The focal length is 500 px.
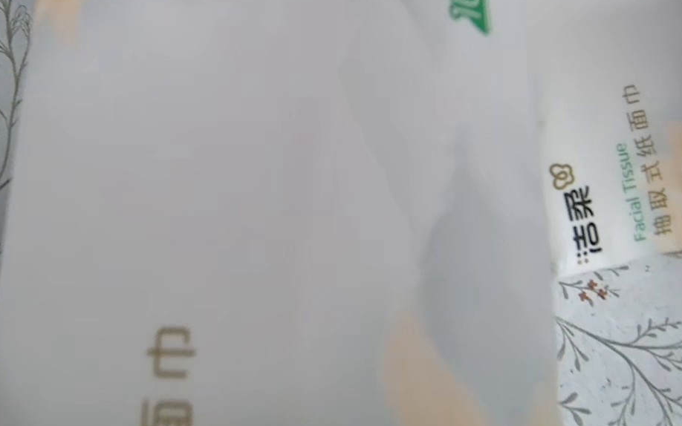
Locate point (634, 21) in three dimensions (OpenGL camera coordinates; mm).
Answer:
(95, 59, -178)

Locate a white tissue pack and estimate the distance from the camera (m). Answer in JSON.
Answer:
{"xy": [271, 228], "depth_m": 0.068}

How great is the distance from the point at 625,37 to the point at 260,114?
0.15m

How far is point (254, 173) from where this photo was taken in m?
0.07

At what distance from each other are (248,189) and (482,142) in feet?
0.12

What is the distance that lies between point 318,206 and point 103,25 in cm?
4.2

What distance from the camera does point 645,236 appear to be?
0.554ft

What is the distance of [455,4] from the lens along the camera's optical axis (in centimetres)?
8.2

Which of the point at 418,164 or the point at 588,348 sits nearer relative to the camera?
the point at 418,164

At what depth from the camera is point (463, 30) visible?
8.1 centimetres

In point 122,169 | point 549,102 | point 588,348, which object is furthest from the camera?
point 588,348

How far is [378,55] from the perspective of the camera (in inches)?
3.07

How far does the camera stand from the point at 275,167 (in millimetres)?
71

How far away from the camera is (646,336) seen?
0.749 feet

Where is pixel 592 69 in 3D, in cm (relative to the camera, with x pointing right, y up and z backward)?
(7.9, 4.3, -17.2)

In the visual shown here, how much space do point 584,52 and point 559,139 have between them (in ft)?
0.10

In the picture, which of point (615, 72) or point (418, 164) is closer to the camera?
point (418, 164)

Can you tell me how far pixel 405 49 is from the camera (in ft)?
0.26
